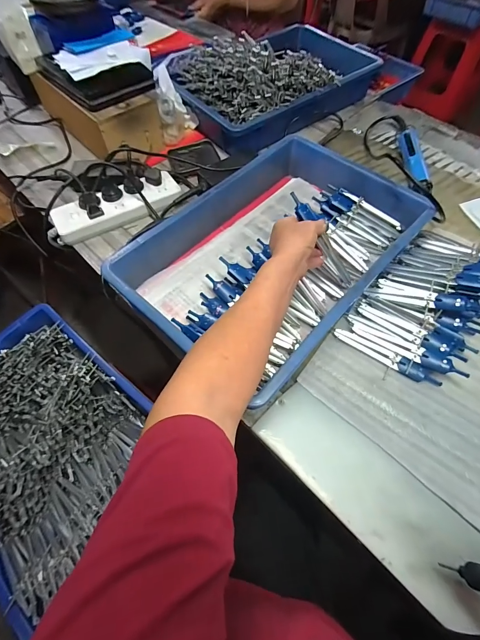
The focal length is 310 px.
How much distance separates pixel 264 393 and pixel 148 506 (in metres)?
0.180

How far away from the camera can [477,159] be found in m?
0.654

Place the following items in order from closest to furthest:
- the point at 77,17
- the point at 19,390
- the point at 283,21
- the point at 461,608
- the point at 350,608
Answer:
the point at 461,608 → the point at 350,608 → the point at 19,390 → the point at 77,17 → the point at 283,21

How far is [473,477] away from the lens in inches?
14.04

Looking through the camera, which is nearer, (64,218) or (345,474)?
(345,474)

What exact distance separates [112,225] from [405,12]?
2319 millimetres

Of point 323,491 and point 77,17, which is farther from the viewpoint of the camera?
point 77,17

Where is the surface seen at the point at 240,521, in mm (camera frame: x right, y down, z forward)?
(0, 299, 459)

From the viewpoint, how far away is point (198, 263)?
1.699ft

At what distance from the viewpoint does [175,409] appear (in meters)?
0.238

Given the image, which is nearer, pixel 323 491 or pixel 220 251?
pixel 323 491

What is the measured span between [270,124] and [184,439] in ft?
2.167

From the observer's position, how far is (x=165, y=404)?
0.242 m

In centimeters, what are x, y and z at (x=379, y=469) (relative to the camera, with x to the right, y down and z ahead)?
(15.9, 17.0, 35.3)

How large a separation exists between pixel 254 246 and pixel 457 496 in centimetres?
43.1

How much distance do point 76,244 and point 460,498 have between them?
65.8 cm

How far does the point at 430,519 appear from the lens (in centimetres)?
32.9

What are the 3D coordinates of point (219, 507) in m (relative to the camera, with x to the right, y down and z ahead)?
(-0.012, 0.108, 0.178)

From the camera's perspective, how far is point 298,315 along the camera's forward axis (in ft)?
1.483

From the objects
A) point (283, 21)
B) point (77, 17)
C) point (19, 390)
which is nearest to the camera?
point (19, 390)

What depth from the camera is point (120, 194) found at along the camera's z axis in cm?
57.2

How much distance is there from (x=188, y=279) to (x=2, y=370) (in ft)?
1.118

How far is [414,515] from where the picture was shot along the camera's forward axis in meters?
0.328
